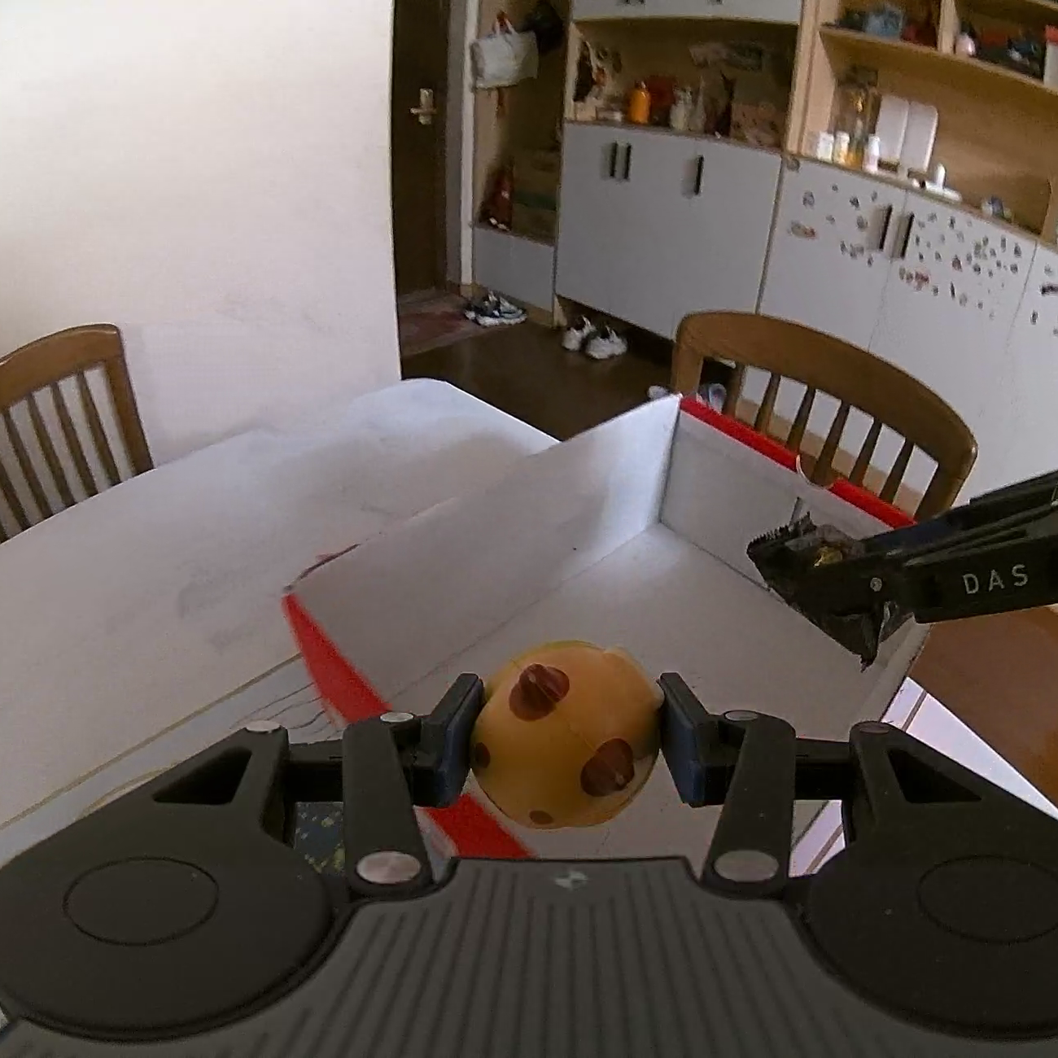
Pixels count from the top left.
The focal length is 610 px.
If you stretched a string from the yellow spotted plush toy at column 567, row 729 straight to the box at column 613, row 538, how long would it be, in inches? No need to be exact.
12 inches
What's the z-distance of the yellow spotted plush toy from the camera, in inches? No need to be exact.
4 inches
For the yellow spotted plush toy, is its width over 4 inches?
No
